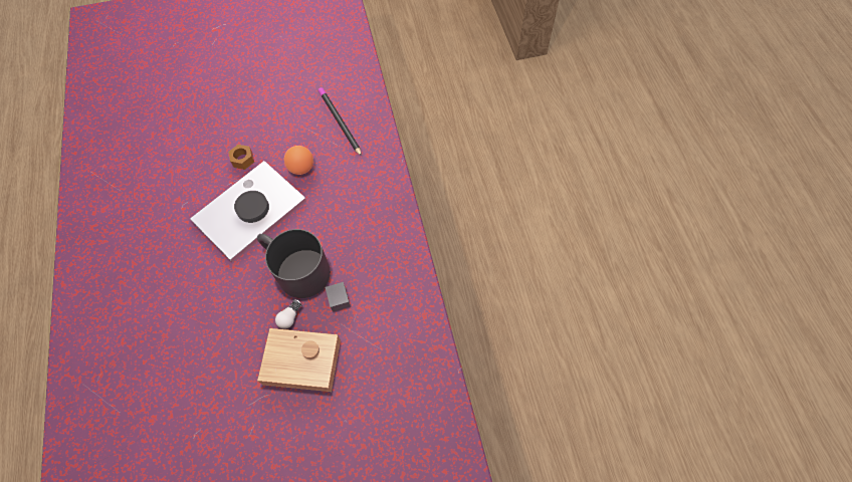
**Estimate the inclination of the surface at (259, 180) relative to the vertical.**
90°

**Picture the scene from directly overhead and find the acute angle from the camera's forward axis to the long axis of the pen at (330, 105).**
27°

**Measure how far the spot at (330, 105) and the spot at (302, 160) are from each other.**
12.9 cm

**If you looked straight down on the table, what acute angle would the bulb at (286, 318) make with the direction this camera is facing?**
35°

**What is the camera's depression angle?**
63°

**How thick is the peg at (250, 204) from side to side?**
4.7 cm

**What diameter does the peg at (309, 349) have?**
2.1 cm

